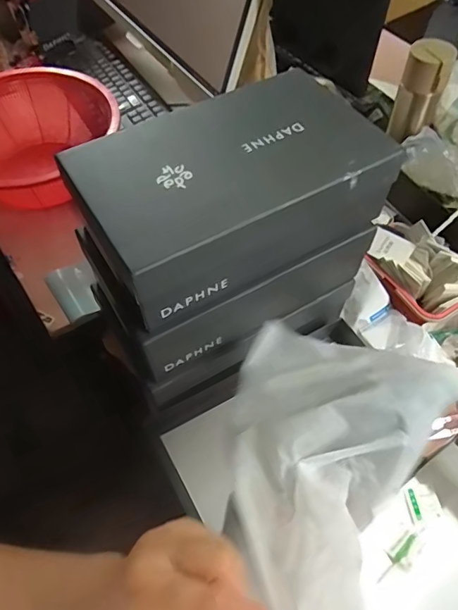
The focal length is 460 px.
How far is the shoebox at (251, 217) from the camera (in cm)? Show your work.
Edges: (111, 269), (386, 134)
True size ≈ 31.7 cm
Apparent size = √((386 − 111)² + (269 − 134)²) = 306 px
Depth = focal length × true size ÷ apparent size = 460 × 31.7 ÷ 306 = 47.7 cm
